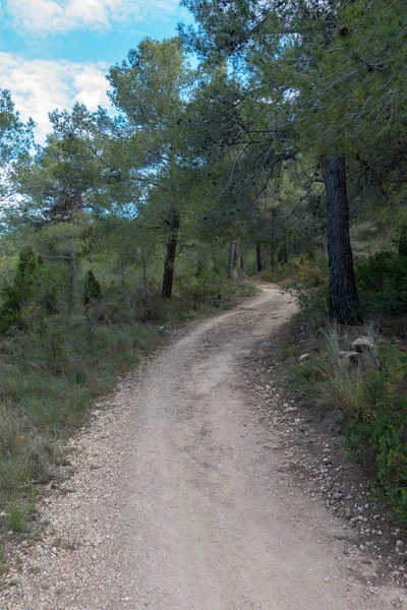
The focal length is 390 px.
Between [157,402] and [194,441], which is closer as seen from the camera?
[194,441]

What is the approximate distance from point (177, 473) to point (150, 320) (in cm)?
893

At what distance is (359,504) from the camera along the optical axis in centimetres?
339

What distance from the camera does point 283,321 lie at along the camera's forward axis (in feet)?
35.1

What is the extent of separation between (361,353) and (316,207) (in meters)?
4.88

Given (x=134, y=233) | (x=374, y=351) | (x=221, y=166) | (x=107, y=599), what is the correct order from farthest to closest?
(x=134, y=233)
(x=221, y=166)
(x=374, y=351)
(x=107, y=599)

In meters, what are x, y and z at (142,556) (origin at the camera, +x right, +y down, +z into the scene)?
(-0.47, 1.98, 3.06)

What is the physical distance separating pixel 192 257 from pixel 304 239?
552 centimetres

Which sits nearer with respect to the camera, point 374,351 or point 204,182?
point 374,351

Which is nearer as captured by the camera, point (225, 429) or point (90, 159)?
point (225, 429)

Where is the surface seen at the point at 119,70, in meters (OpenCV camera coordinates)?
(-2.78, -7.76, 12.91)

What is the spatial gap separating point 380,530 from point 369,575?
46 centimetres

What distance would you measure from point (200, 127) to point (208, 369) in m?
4.47

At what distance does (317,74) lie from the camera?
13.7 ft

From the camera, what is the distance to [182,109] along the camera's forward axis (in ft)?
32.9

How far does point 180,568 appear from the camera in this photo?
115 inches

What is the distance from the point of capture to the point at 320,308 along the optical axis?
811cm

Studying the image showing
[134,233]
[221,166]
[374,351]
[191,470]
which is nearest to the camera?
[191,470]

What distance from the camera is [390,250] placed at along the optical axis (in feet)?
30.2

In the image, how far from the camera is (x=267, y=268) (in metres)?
27.1

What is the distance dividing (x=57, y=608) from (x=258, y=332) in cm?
786

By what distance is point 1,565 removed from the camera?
9.76 feet

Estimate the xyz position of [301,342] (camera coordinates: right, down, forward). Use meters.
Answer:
(1.90, 0.72, 7.55)
